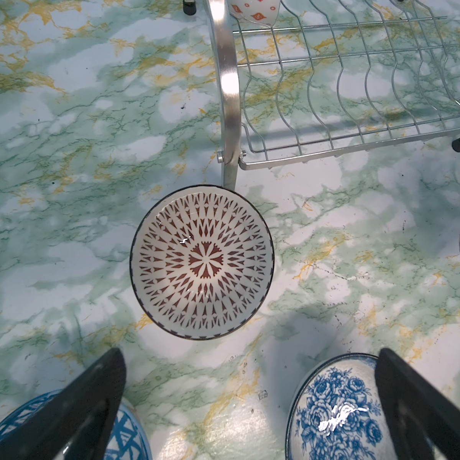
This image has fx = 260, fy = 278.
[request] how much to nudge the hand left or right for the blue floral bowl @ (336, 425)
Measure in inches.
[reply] Looks like 3.4 inches to the right.
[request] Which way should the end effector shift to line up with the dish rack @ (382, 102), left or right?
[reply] My answer: right.
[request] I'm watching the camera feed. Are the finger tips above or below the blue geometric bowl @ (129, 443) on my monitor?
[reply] The finger tips appear above the blue geometric bowl @ (129, 443) in the picture.
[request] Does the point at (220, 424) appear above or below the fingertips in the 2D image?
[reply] The point at (220, 424) appears below the fingertips in the 2D image.
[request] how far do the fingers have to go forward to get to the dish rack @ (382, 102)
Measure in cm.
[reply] Around 30.3 centimeters to go.
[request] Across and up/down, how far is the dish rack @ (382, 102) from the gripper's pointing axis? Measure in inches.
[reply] It's 7.1 inches to the right and 2.3 inches up in the gripper's frame.
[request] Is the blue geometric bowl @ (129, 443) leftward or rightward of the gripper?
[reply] left
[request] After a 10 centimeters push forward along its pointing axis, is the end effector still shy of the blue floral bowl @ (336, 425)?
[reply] No.
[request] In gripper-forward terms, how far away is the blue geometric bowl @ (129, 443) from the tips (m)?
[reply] 0.032 meters or so.
